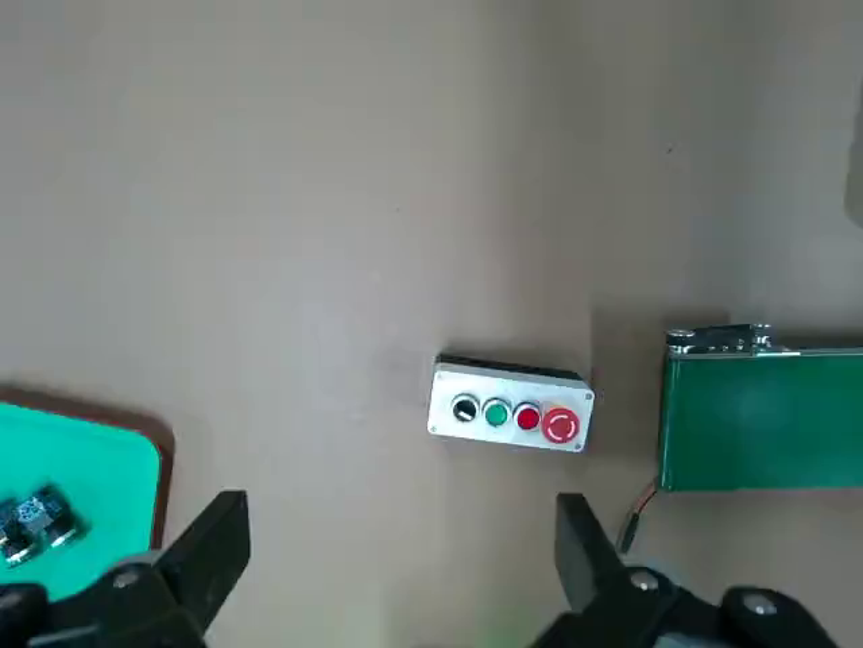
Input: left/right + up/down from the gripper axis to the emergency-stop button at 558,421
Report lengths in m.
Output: Shift 0.130m to the right and 0.090m down.
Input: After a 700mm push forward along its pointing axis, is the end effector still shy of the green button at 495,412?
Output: no
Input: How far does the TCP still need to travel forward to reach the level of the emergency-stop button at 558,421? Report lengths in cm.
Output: 37.6cm.
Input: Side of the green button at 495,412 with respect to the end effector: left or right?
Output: Right, no doubt.
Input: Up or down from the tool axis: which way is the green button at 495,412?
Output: Go down.
